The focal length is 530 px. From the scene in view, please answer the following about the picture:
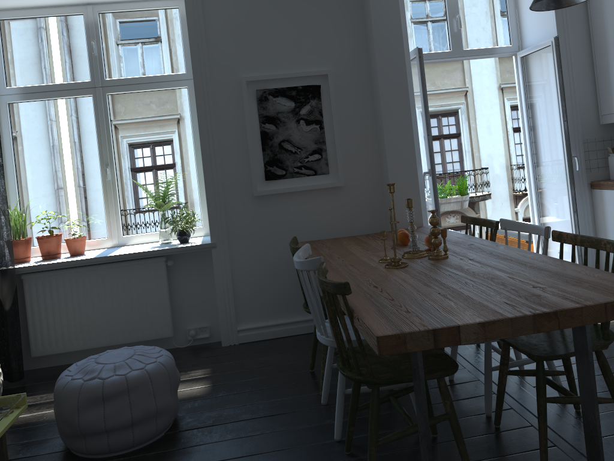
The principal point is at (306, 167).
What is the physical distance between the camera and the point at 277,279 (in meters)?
3.97

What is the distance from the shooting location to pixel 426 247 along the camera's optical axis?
3.04 metres

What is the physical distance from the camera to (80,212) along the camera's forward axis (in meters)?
4.26

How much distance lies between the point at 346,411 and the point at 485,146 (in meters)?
11.2

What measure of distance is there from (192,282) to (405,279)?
216 centimetres

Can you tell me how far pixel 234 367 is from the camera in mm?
3447

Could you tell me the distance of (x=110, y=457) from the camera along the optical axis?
2.47m

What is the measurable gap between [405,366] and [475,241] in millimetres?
1223

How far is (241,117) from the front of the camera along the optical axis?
3.95 metres

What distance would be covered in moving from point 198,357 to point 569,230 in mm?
12299

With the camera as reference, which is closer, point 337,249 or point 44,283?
point 337,249

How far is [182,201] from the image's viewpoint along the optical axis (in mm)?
4364

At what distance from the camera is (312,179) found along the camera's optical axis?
4.01 meters

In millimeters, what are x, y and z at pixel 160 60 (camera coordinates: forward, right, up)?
(4355, -1209, 883)

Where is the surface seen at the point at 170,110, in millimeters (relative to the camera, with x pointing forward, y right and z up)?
(4360, -1126, 468)

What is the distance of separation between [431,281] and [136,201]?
2.85 metres

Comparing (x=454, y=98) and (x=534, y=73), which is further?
(x=534, y=73)

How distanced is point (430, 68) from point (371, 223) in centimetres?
954

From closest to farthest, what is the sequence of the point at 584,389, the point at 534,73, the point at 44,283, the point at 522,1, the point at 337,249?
the point at 584,389 → the point at 337,249 → the point at 44,283 → the point at 522,1 → the point at 534,73

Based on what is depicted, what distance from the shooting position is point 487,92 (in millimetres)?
12923

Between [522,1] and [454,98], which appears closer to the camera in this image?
[522,1]

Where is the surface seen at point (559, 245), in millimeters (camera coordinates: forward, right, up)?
(14061, 6715, -2068)

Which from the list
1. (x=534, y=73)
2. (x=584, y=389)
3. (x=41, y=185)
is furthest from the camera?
(x=534, y=73)
